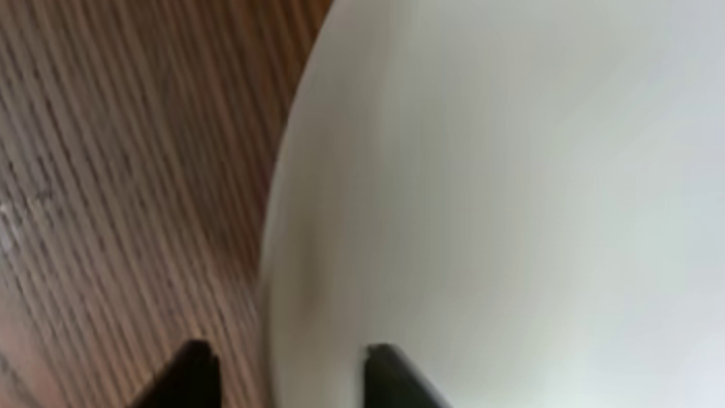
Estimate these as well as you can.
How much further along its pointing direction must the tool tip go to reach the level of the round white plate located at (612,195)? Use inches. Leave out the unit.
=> 2.8
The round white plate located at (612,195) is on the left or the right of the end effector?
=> right
